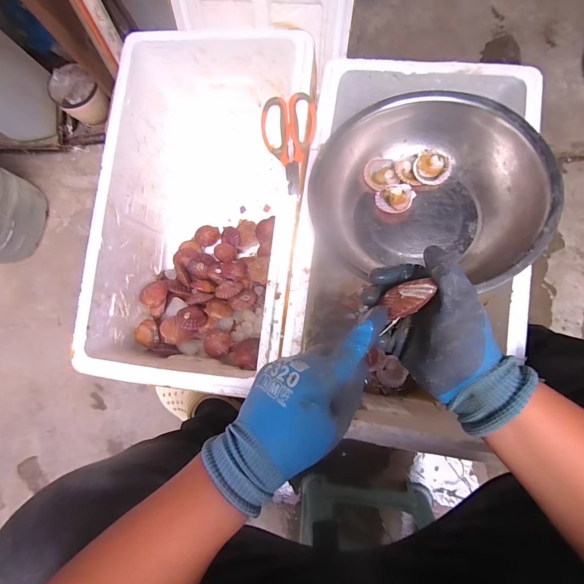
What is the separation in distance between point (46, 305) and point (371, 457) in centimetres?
96.8

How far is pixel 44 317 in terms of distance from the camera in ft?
2.91

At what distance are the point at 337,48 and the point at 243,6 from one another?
0.22 metres

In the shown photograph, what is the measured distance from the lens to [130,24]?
31.98 inches

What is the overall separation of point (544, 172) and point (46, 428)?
1.25 metres

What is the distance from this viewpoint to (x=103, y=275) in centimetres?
59.6

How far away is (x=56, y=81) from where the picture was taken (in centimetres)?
74.6

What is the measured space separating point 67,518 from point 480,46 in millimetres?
1256

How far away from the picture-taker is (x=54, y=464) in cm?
84.1

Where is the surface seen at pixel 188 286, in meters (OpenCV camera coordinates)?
(-0.246, -0.013, 0.743)

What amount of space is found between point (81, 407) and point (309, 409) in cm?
85.5

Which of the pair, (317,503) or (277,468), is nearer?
(277,468)

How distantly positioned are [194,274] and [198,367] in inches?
10.57

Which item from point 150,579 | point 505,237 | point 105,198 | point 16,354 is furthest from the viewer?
point 16,354

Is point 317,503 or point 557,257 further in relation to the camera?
point 557,257

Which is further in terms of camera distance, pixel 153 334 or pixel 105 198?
pixel 153 334

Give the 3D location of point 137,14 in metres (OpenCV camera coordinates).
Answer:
(-0.410, -0.736, 0.825)

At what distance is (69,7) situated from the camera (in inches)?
23.85

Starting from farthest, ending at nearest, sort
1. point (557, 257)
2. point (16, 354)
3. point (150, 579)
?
point (16, 354), point (557, 257), point (150, 579)

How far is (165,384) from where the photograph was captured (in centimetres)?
55.8

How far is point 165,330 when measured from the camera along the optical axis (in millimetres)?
678

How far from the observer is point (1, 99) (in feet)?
2.30

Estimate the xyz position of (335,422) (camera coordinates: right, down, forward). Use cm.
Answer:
(3.5, 10.6, 25.4)
